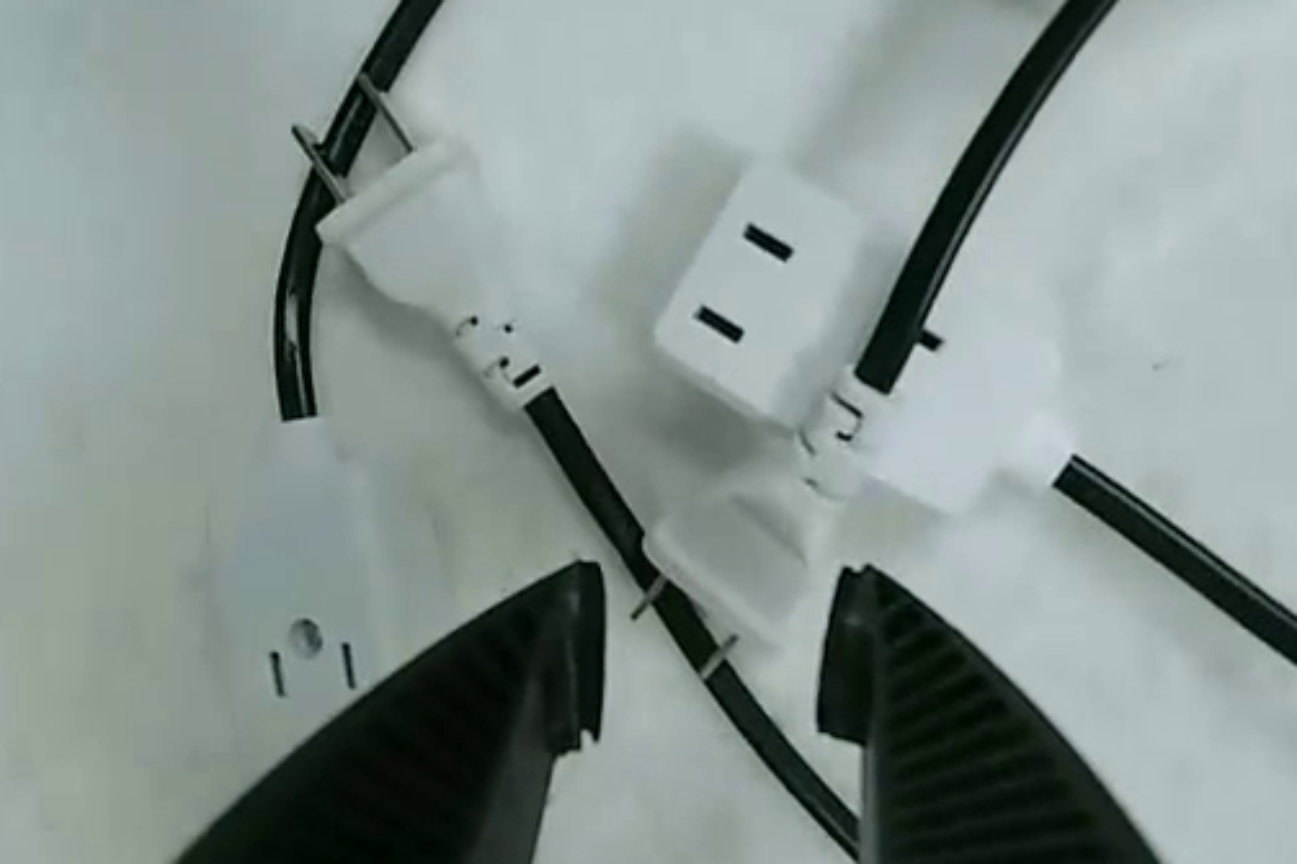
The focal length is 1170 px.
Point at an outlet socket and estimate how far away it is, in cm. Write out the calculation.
Position in the image: (746, 290)
Opposite edges: (717, 396), (834, 199)
Size in pixels = sqrt((834 - 717)^2 + (396 - 199)^2) = 229 px
True size ≈ 2.9 cm
Depth = focal length * true size / size in pixels = 1170 * 2.9 / 229 = 14.8 cm
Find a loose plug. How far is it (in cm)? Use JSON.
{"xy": [731, 568], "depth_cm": 16.3}
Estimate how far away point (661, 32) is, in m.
0.170
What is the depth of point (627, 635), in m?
0.184
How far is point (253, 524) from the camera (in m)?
0.182
